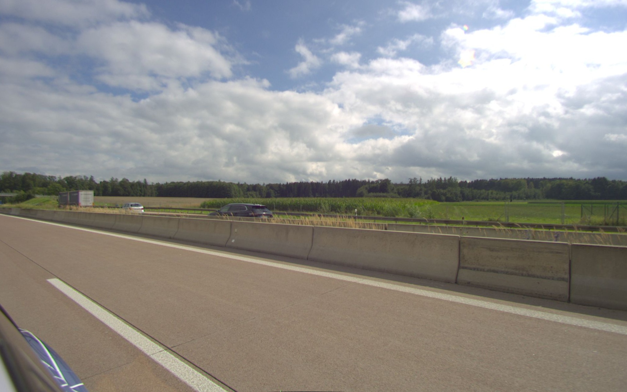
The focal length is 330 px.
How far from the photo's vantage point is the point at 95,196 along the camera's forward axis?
65.2 meters

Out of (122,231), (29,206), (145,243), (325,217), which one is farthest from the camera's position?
(29,206)

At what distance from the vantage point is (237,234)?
399 inches

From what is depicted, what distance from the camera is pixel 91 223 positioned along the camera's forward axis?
782 inches

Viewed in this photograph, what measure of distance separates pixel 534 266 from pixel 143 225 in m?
14.7

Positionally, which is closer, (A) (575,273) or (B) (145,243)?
(A) (575,273)

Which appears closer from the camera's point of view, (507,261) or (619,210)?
(507,261)

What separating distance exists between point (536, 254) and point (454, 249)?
121 cm

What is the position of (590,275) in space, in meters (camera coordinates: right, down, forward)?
(4.00, 1.12, 4.63)

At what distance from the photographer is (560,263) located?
4.89m

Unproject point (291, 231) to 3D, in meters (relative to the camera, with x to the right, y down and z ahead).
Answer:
(-0.46, 0.95, 8.65)

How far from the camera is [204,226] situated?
1144cm

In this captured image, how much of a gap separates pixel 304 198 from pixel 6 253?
5600cm

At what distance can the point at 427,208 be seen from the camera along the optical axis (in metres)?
34.3

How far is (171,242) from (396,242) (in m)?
8.56

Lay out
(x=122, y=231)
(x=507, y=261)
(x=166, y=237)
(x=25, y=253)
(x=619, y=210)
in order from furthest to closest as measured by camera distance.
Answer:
1. (x=619, y=210)
2. (x=122, y=231)
3. (x=166, y=237)
4. (x=25, y=253)
5. (x=507, y=261)

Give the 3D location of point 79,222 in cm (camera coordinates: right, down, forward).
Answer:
(-1515, 177, 2156)

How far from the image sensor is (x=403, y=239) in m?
6.53

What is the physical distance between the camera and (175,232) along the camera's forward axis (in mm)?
12740

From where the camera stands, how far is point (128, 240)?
40.5 ft

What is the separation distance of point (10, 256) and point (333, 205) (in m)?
44.2

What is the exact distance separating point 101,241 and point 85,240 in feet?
2.48

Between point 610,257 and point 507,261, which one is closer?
point 610,257
